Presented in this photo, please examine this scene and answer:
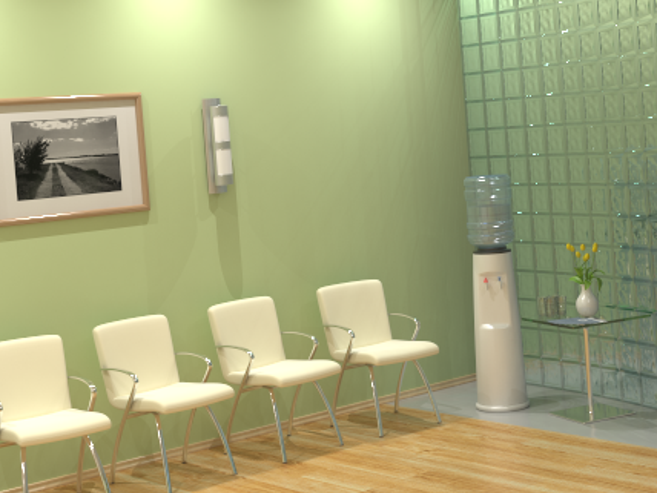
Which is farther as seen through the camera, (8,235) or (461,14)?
(461,14)

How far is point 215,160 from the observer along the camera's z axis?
8.28m

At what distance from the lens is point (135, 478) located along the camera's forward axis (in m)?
7.83

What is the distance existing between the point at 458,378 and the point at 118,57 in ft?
11.3

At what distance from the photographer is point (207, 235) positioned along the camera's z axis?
8.38 meters

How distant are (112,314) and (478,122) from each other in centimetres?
310

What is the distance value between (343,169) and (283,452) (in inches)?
81.4

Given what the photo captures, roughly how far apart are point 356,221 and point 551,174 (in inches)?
53.1

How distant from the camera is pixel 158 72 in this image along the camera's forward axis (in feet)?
26.7

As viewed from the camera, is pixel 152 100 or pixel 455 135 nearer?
pixel 152 100

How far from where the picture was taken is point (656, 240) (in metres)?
8.21

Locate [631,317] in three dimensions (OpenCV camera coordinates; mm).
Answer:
(1838, 428, 8200)

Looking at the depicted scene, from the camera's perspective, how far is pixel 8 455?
7.62m

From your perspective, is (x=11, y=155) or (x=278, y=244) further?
(x=278, y=244)

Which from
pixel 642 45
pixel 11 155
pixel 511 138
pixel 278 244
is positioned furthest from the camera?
pixel 511 138

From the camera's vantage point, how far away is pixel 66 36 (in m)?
7.76

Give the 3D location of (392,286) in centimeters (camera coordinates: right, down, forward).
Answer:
(44, 27, 932)

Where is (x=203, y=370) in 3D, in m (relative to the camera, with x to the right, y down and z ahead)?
(-0.76, 0.75, 8.39)

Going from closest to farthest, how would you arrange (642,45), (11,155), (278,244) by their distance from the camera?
(11,155)
(642,45)
(278,244)

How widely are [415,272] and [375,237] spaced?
0.44m

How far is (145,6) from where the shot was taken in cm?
807

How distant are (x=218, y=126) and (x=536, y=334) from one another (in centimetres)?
273

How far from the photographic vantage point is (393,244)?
30.6ft
